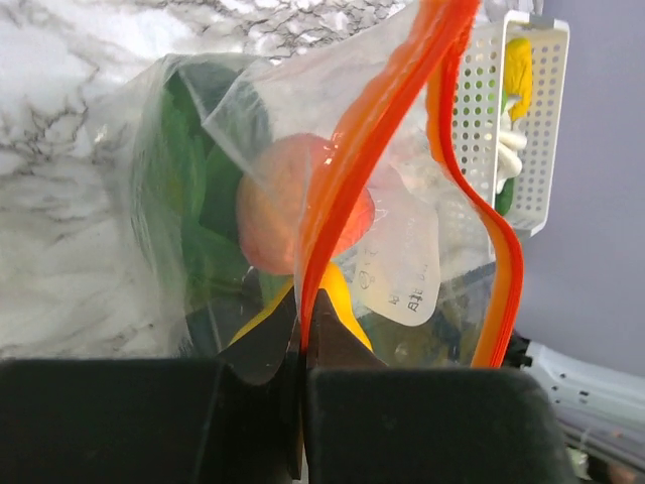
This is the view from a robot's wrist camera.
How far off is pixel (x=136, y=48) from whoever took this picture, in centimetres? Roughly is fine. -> 26 centimetres
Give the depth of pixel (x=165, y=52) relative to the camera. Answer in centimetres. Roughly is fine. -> 27 centimetres
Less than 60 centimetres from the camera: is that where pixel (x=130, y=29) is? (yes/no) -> Yes
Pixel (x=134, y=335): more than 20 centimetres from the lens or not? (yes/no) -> Yes
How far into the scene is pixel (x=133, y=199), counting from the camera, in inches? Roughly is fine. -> 11 inches
